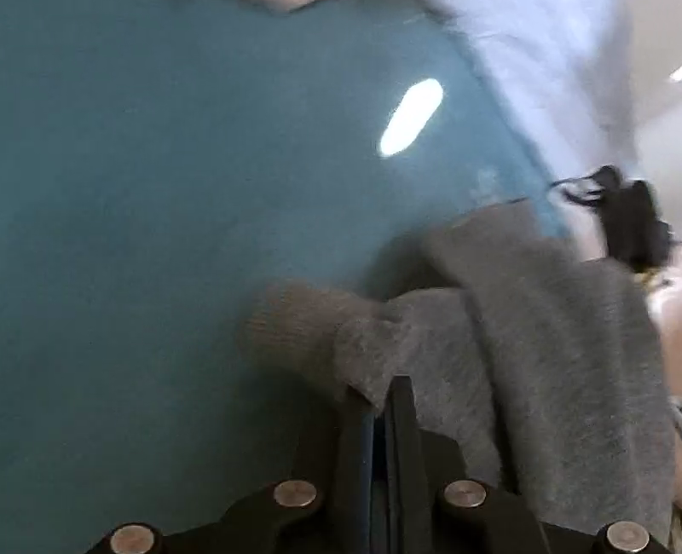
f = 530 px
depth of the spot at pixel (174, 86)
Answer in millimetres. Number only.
214

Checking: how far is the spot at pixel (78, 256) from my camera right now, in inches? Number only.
6

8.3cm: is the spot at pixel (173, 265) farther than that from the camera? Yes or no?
yes

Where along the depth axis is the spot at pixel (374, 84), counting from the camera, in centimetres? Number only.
38

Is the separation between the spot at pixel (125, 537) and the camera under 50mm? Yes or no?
no

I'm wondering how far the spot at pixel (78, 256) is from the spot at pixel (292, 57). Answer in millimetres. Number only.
209

